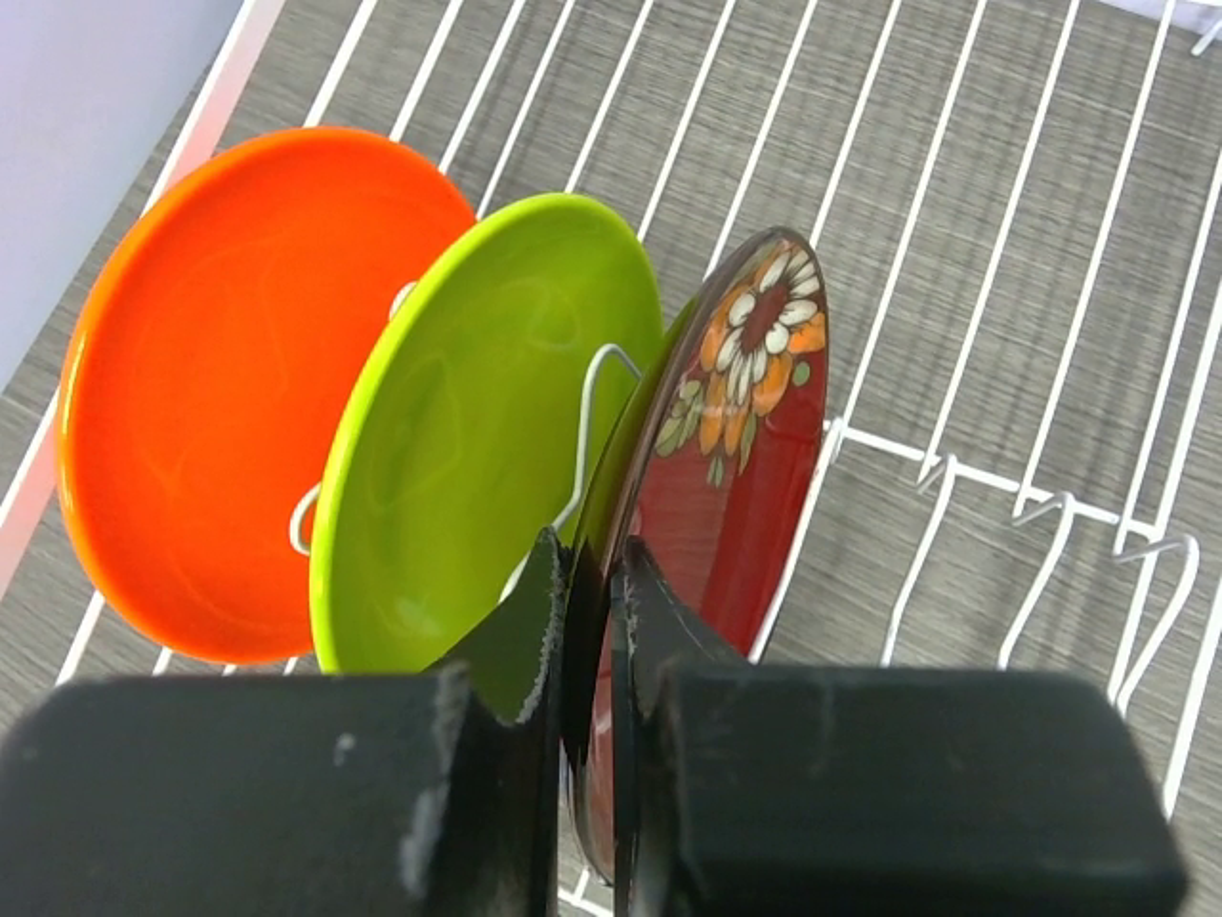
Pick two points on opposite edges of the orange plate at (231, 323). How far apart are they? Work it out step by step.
Physical size ≈ 13.1 cm
Edge pixels: (139, 630), (330, 129)
Size in pixels = √((330 - 139)² + (630 - 129)²) = 536 px
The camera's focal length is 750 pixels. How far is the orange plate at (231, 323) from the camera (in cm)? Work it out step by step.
Distance = focal length · physical size / size in pixels = 750 · 13.1 / 536 = 18.3 cm
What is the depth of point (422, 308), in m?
0.140
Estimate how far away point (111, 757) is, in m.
0.032
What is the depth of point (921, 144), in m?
0.281
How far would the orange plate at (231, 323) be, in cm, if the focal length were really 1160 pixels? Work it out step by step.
Distance = focal length · physical size / size in pixels = 1160 · 13.1 / 536 = 28.4 cm
